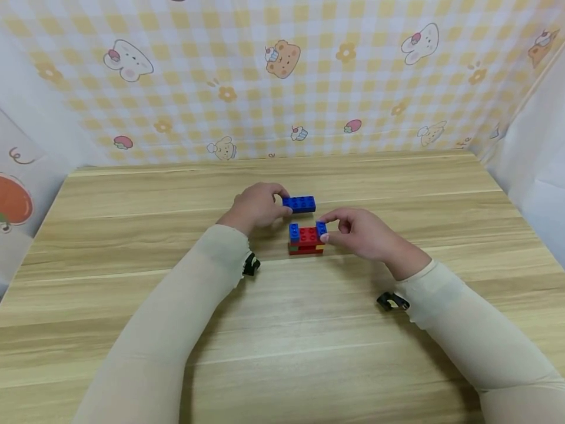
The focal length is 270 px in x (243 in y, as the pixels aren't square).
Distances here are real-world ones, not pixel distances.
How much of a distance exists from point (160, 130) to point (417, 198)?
1.893 feet

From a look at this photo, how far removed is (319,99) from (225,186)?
0.290 m

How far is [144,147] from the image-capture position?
0.625m

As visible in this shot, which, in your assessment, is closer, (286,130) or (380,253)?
(380,253)

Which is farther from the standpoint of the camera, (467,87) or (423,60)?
(467,87)

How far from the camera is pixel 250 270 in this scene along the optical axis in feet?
1.462

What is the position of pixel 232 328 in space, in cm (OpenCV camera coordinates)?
(-7.9, 20.7, 44.1)

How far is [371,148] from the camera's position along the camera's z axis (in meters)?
0.684

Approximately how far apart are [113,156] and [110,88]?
0.621 feet

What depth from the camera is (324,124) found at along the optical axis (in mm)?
619

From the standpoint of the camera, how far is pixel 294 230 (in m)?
0.466

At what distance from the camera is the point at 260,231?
550 millimetres

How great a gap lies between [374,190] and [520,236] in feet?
1.009

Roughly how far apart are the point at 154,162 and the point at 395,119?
0.577 meters

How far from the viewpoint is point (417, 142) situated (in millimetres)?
682

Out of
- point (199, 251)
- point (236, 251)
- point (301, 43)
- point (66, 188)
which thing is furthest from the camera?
point (66, 188)

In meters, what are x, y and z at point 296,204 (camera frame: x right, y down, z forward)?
(0.027, -0.016, 0.536)

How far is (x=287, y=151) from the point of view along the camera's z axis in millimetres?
675

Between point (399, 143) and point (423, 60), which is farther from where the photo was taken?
point (399, 143)

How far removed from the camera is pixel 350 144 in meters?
0.668

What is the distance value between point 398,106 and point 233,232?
1.548 feet

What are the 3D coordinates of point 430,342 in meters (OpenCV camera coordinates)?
(0.235, 0.229, 0.423)

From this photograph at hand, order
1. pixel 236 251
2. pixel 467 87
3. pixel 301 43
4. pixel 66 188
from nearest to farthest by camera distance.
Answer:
pixel 236 251 < pixel 301 43 < pixel 467 87 < pixel 66 188
